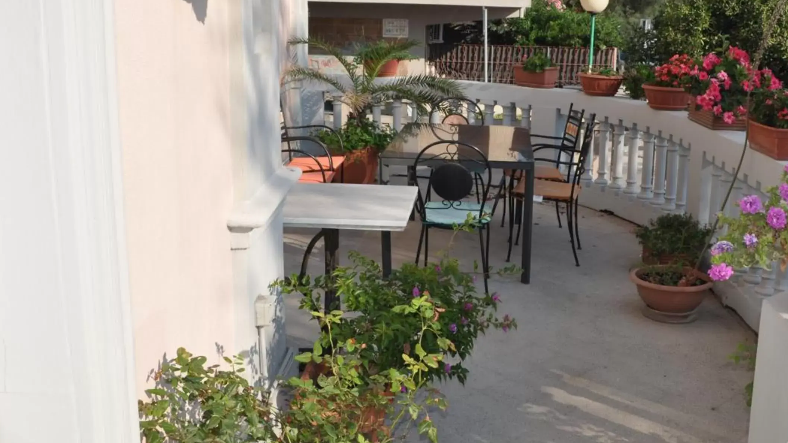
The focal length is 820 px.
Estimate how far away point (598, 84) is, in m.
6.918
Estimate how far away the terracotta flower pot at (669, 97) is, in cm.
592.2
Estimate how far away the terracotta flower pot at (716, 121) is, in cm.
498.0
